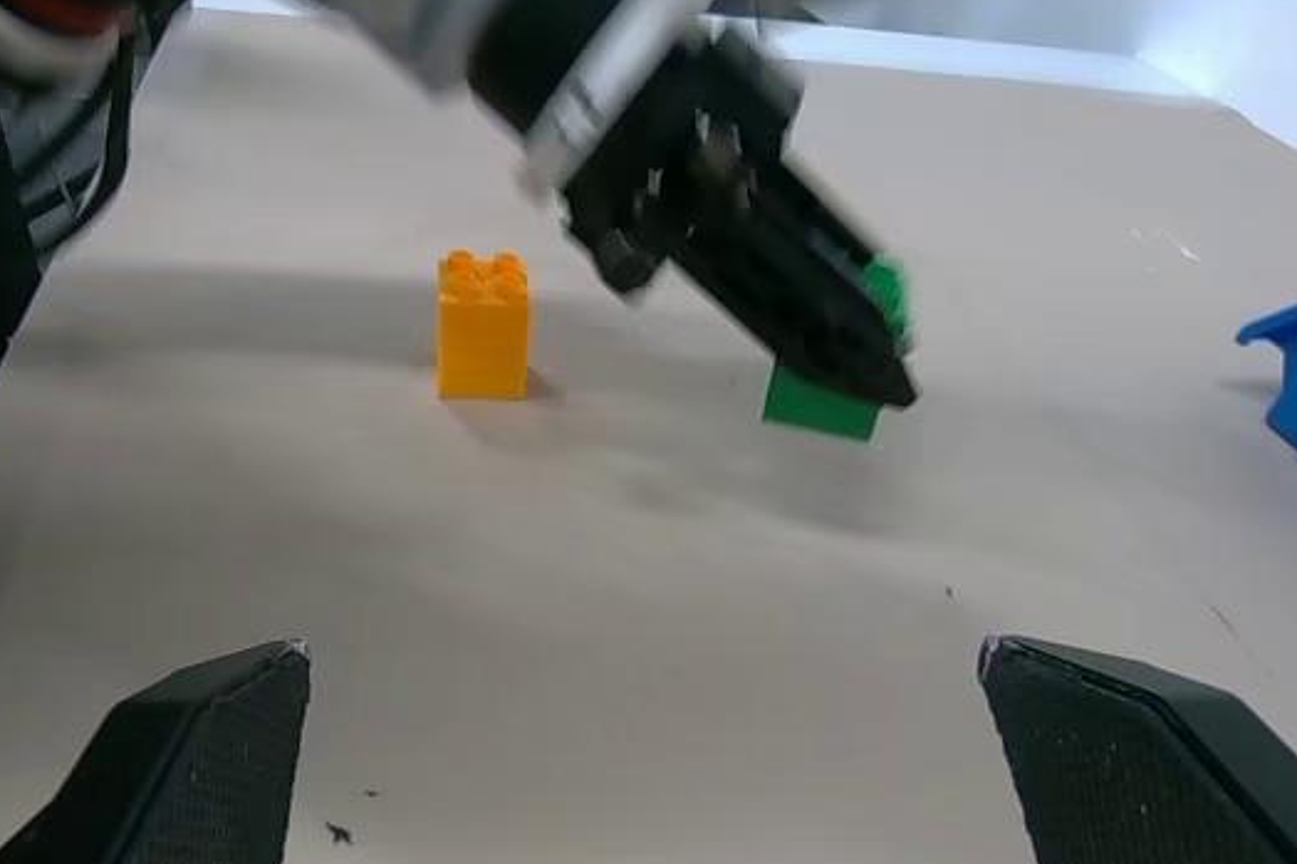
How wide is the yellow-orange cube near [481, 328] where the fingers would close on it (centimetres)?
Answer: 2.9 centimetres
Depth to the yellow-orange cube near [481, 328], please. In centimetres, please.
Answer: 31.6 centimetres
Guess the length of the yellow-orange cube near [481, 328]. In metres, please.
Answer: 0.044 metres
